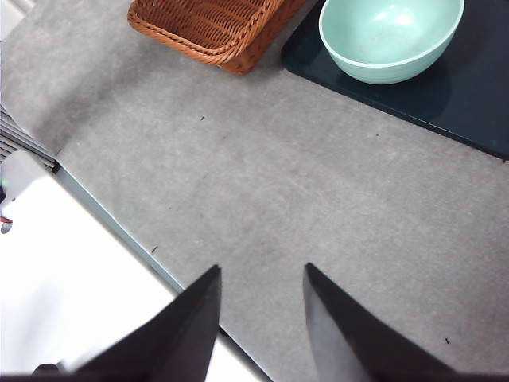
(1) What is the full left/right, up/down, forward/back move of the jaws toward the dark rectangular plate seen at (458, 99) in inches?
Solution: Travel 6.9 inches right, 1.2 inches up and 8.9 inches forward.
(2) Exercise: find the lateral displacement from the fingertips to the mint-green bowl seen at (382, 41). Measure in inches.
Solution: About 5.0 inches right, I think.
(3) Along the tool's up/down axis, how far is the mint-green bowl from the gripper's pointing line in inches?
Solution: 3.2 inches up in the wrist view.
(4) How much approach distance remains between the fingertips and the mint-green bowl in inches?
Solution: 11.8 inches more.
